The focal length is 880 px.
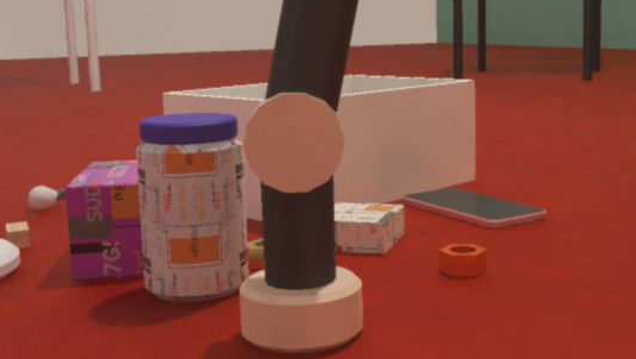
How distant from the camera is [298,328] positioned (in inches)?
20.68

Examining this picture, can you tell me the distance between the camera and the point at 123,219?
697 mm

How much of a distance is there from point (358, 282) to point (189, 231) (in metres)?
0.136

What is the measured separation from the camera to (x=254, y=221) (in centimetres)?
87.5

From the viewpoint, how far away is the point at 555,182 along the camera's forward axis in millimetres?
1016

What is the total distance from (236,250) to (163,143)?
3.69 inches

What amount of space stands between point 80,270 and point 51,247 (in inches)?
4.58

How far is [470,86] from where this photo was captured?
102.4cm

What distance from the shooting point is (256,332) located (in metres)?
0.537

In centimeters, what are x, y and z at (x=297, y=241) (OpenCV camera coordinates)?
(-1.2, 3.7, 53.2)

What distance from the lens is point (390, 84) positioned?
1116 millimetres

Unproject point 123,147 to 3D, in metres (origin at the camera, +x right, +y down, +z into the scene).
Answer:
(-0.305, -0.050, 1.411)

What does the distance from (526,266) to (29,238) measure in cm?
44.0

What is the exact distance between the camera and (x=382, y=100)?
91.8 cm

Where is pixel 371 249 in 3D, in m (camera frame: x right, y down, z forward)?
(0.046, 0.058, 0.741)

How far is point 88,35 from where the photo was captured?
8.323ft
